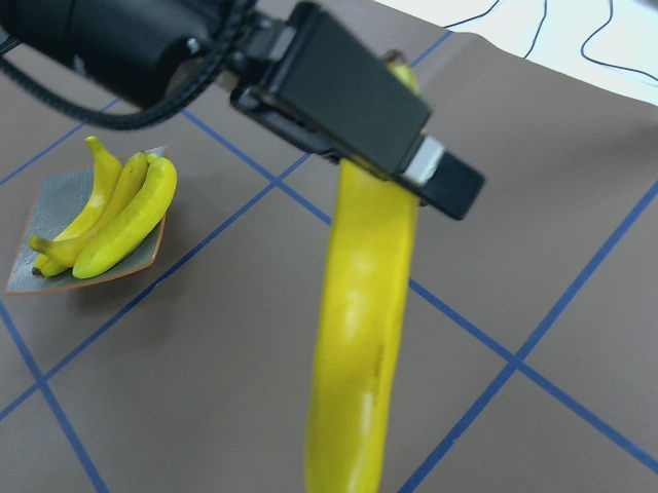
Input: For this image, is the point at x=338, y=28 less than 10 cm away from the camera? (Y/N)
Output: N.
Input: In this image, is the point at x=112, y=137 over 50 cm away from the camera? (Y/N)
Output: Y.
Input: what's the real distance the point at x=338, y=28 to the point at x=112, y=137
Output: About 79.1 cm, straight-line.
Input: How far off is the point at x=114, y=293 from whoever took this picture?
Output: 64.8 cm or so.
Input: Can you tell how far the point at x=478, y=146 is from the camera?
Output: 65.7 cm from the camera.
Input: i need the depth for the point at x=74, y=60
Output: The depth is 17.0 cm.
